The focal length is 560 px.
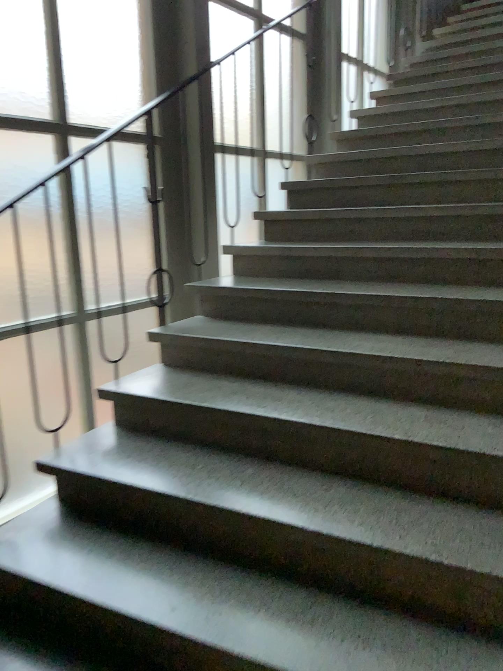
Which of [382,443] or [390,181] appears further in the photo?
[390,181]

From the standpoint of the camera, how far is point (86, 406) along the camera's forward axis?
210 cm

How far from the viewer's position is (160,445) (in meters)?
1.96

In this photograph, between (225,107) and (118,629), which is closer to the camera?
(118,629)

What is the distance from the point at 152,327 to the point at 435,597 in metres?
1.90

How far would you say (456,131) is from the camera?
3180 millimetres

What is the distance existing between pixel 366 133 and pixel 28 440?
2695mm

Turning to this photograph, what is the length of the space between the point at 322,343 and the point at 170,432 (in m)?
0.63

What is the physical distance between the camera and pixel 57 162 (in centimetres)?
251

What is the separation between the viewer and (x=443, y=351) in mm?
1894

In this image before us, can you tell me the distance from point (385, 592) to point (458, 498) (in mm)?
342

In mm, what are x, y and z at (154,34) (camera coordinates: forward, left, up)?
(2875, 492, 1510)

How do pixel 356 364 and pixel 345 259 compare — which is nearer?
pixel 356 364

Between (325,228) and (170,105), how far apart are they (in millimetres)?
975

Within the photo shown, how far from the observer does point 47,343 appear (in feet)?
6.91

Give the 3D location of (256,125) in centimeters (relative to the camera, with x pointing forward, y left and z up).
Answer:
(325, -4, 117)

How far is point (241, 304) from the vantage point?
8.21 feet

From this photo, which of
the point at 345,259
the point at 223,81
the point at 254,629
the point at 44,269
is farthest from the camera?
the point at 223,81

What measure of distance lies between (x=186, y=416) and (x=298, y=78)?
3103 millimetres

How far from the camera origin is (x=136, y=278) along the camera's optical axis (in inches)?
118

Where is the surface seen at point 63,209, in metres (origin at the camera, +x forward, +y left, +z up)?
(2.54, 0.85, 0.54)

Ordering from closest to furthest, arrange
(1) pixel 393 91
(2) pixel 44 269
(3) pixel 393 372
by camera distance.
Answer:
(3) pixel 393 372
(2) pixel 44 269
(1) pixel 393 91

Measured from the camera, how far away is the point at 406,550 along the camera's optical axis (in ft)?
4.40
